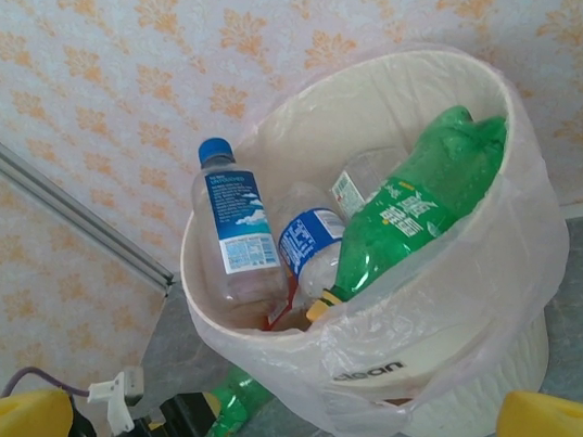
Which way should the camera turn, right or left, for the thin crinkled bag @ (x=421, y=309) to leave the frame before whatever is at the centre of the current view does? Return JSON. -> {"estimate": "left"}
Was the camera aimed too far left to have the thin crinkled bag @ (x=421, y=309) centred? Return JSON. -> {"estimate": "yes"}
